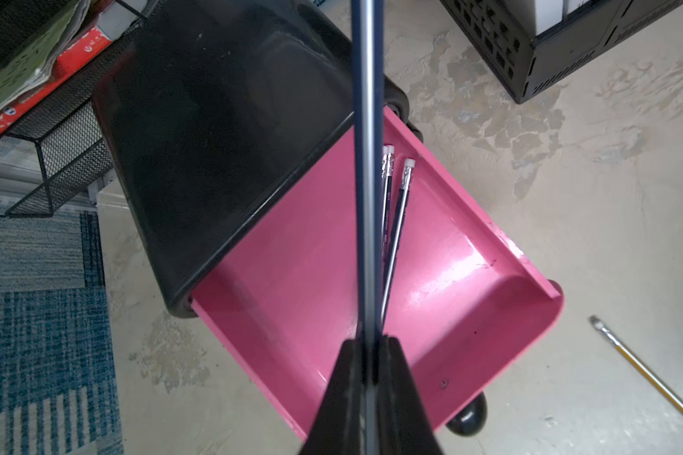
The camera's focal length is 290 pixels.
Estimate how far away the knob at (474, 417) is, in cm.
16.6
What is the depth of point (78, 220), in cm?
52.0
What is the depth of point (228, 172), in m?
0.174
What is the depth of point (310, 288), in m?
0.209
